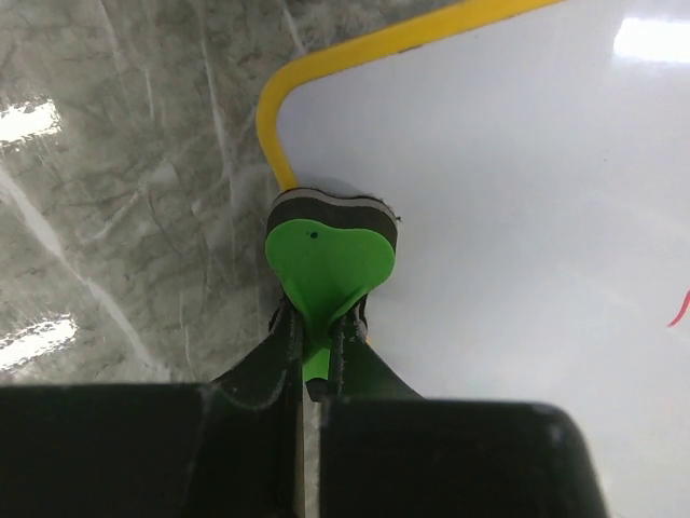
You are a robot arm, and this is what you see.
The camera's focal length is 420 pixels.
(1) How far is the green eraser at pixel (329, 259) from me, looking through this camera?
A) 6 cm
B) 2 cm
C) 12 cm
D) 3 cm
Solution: C
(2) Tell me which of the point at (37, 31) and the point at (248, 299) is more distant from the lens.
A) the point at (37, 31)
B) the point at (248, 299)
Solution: B
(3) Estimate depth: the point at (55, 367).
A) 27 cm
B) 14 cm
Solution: B
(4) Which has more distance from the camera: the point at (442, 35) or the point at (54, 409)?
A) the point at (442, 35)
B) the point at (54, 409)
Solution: A
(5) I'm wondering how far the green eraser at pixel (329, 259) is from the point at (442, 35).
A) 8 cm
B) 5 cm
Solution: A
